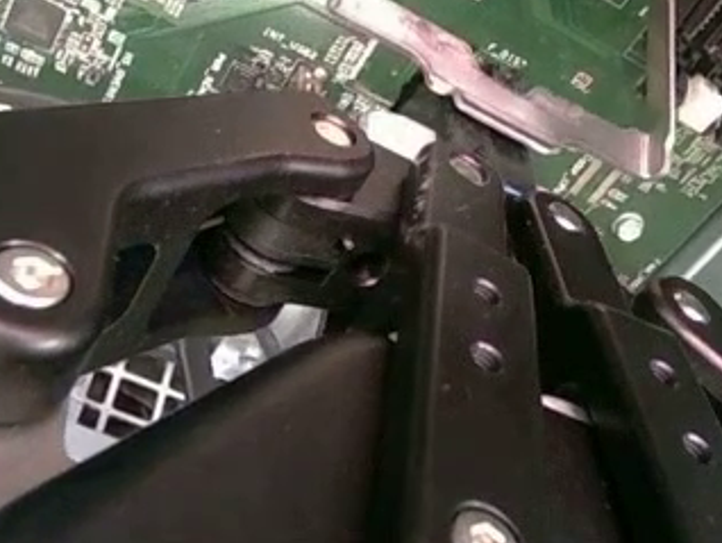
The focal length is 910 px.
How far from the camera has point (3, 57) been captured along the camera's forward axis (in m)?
0.199

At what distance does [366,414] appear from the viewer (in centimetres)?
8.1

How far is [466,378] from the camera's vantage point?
0.263ft

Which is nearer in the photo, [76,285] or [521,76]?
[76,285]

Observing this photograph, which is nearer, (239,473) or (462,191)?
(239,473)

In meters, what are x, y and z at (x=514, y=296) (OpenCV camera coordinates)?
(0.016, 0.003, 0.096)

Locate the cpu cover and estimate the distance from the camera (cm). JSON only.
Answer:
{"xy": [661, 57], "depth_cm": 18.1}

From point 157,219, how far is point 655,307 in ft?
0.212

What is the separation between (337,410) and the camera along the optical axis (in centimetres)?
8.0

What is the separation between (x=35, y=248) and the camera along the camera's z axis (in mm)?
74

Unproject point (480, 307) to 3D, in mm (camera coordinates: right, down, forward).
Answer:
(12, 3, 91)

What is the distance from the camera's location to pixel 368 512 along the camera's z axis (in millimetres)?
71

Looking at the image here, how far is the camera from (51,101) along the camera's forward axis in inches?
7.86

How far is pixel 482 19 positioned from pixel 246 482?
143 mm

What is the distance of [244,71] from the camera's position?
0.652ft

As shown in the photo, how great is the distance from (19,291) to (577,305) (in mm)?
62

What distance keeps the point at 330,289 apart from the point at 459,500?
5.0 cm

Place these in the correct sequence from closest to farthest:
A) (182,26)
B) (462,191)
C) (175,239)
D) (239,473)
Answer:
1. (239,473)
2. (175,239)
3. (462,191)
4. (182,26)
